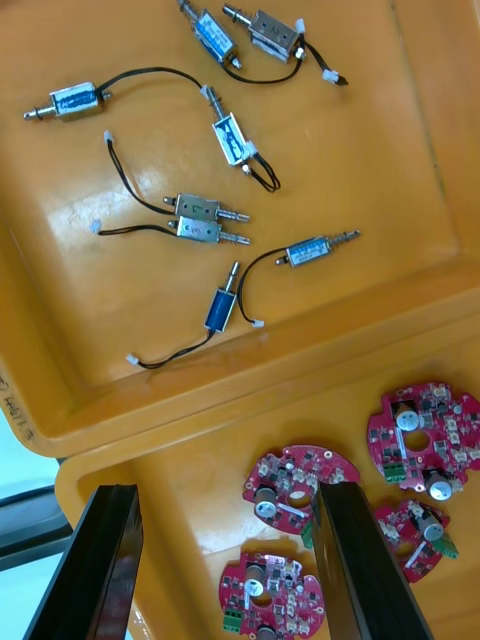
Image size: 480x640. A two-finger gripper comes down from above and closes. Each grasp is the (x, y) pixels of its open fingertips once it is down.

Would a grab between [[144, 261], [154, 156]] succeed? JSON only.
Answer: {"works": false, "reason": "misses"}

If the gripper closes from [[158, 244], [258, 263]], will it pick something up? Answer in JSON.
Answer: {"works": false, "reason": "slips"}

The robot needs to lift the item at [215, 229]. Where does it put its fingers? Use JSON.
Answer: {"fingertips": [[208, 257], [219, 186]]}

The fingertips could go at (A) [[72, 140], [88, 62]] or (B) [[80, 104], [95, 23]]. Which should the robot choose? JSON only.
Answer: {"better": "A", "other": "finger_hits_object"}

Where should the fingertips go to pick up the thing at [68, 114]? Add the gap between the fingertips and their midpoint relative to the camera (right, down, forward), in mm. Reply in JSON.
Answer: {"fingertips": [[66, 75], [88, 134]], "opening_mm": 40, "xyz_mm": [-103, -139, 263]}

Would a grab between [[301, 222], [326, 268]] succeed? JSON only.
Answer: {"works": true}

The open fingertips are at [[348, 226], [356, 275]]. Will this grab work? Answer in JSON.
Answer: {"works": false, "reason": "misses"}

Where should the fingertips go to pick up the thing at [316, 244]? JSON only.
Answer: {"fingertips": [[298, 226], [313, 274]]}

